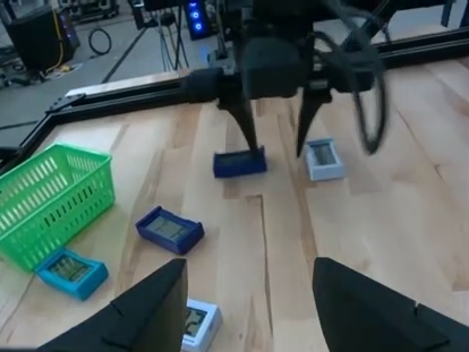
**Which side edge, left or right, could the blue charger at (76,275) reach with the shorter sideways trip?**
left

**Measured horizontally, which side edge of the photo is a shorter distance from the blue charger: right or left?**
left

